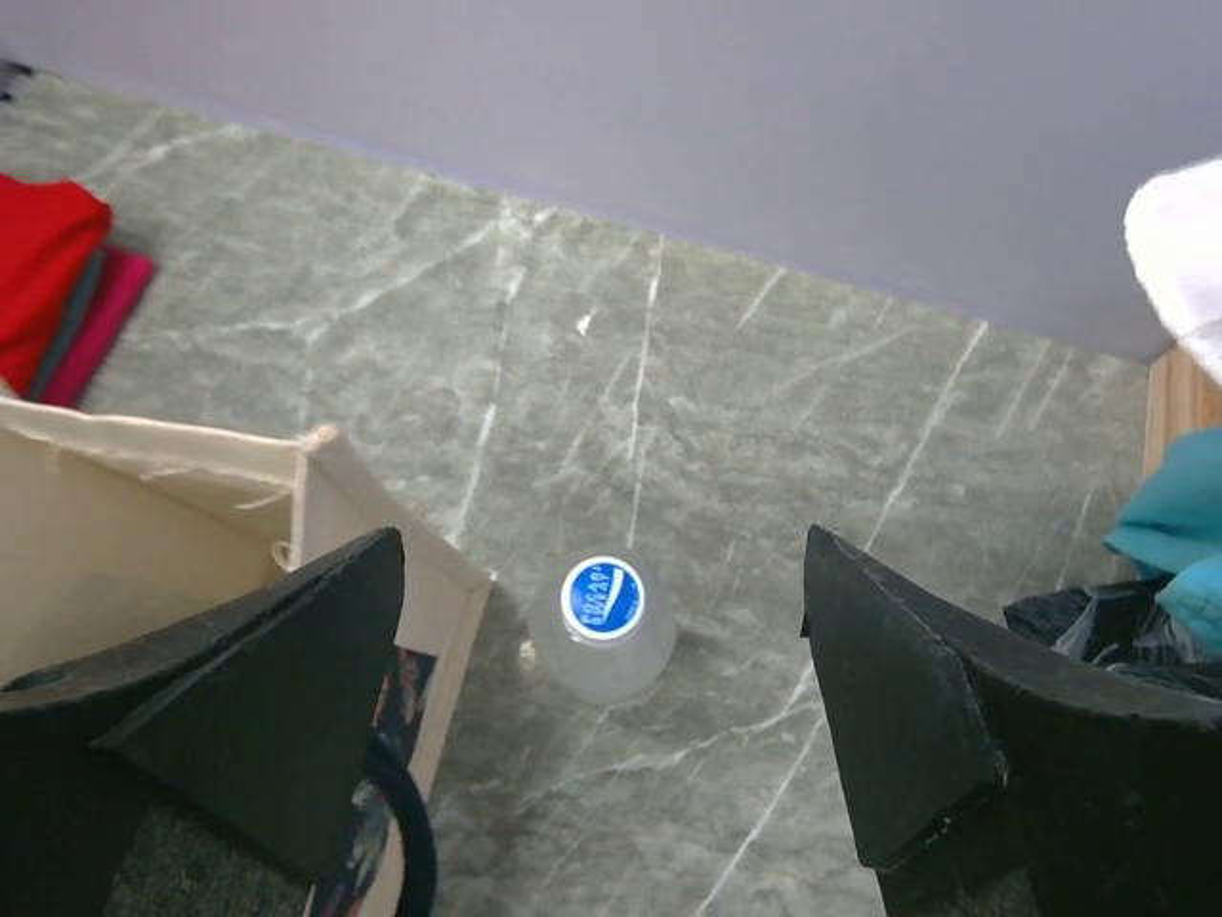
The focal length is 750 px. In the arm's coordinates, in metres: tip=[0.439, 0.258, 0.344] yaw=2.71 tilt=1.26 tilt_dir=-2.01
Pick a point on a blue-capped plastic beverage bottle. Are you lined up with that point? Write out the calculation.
Blue-capped plastic beverage bottle: pixel (600, 619)
Going straight down, the gripper lands at: (613, 635)
Gap right in the picture ≈ -0.005 m
Gap up in the picture ≈ 0.006 m
Picture right, in the arm's axes = (cos(yaw), sin(yaw)) = (cos(2.71), sin(2.71)) = (-0.908, 0.418)
Picture up, in the arm's axes = (-sin(yaw), cos(yaw)) = (-0.418, -0.908)
Move = gap right × picture right + gap up × picture up = -0.005 × (-0.908, 0.418) + 0.006 × (-0.418, -0.908) = (0.002, -0.008) m
New position = tip + move = (0.439, 0.258) + (0.002, -0.008) = (0.441, 0.250) m
Length of the move = √(0.002² + (-0.008)²) = 0.008 m
Lined up (within 0.02 m)? 0.008 < 0.02, so yes
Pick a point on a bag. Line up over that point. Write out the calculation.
Bag: pixel (142, 524)
Going straight down, the gripper lands at: (613, 635)
Gap right in the picture ≈ -0.219 m
Gap up in the picture ≈ 0.059 m
Picture right, in the arm's axes = (cos(yaw), sin(yaw)) = (cos(2.71), sin(2.71)) = (-0.908, 0.418)
Picture up, in the arm's axes = (-sin(yaw), cos(yaw)) = (-0.418, -0.908)
Move = gap right × picture right + gap up × picture up = -0.219 × (-0.908, 0.418) + 0.059 × (-0.418, -0.908) = (0.174, -0.145) m
New position = tip + move = (0.439, 0.258) + (0.174, -0.145) = (0.613, 0.113) m
Length of the move = √(0.174² + (-0.145)²) = 0.226 m
Lined up already (within 0.02 m)? 0.226 ≥ 0.02, so no
